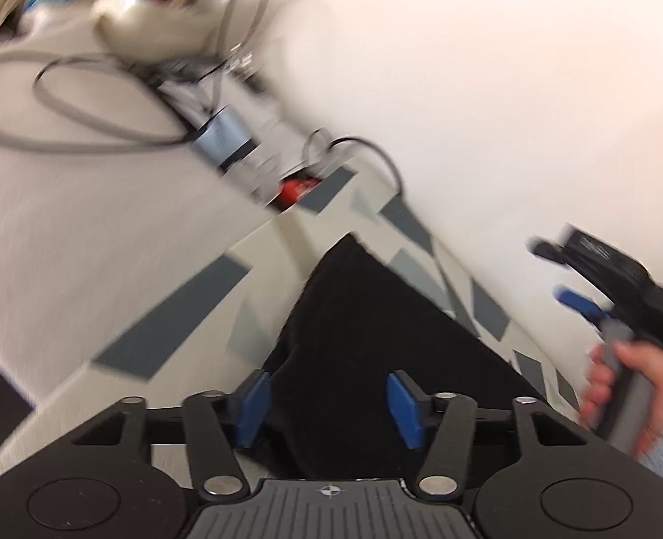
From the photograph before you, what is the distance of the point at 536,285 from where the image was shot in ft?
1.939

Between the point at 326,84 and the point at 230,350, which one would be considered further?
the point at 326,84

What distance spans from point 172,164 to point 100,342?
0.199m

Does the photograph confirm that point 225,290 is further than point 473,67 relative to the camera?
No

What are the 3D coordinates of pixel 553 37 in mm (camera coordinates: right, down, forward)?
(328, -353, 396)

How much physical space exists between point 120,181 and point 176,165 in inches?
2.89

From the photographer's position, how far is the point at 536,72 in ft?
1.438

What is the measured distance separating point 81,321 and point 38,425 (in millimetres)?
64

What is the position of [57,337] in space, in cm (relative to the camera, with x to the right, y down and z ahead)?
(-14.4, 3.3, 15.3)

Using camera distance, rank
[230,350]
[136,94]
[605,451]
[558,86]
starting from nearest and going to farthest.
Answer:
[605,451]
[230,350]
[136,94]
[558,86]

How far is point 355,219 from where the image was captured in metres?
0.484

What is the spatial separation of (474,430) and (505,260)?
22.79 inches

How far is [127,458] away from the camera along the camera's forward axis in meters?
0.061

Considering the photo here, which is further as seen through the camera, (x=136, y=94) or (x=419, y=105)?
(x=419, y=105)

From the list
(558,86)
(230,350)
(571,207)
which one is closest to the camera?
(230,350)

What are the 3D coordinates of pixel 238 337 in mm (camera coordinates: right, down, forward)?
(-64, 46, 245)

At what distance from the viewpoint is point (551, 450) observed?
0.207 feet

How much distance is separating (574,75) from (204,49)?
59.6 cm

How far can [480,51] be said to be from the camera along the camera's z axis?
45.6cm

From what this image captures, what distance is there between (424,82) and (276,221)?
0.342 meters

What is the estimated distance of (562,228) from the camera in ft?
1.757

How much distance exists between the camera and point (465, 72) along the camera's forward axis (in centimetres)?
48.2

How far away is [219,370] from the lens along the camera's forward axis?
21.7 centimetres
